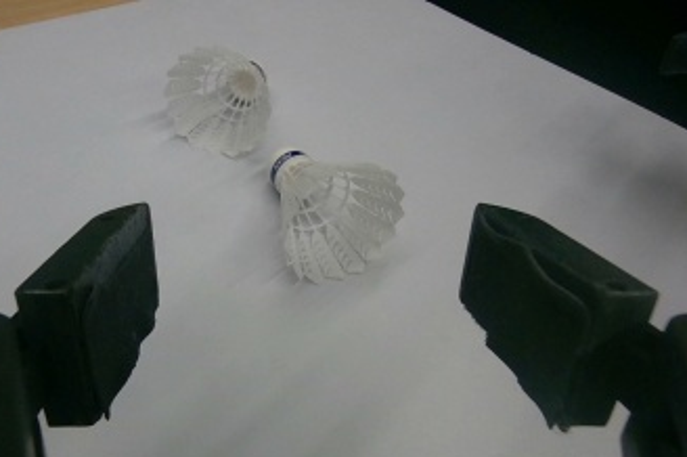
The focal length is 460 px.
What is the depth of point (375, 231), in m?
0.240
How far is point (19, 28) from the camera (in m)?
0.343
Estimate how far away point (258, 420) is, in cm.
18.5
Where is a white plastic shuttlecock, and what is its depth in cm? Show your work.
Position in the image: (214, 93)
Endpoints: (217, 49), (217, 151)
Size in pixels = 151 − 49 = 102 px
True size ≈ 5.9 cm
Depth = focal length × true size / size in pixels = 460 × 5.9 / 102 = 26.6 cm
